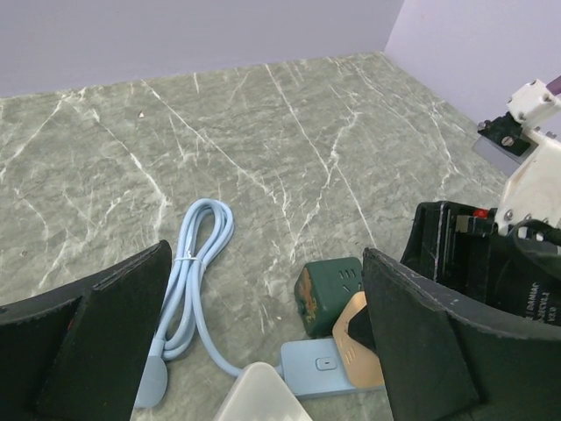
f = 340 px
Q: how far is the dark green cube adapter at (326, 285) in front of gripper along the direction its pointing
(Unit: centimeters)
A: Roughly 6.6 cm.
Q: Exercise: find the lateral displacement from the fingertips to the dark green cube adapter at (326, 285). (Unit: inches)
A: 1.9 in to the right.
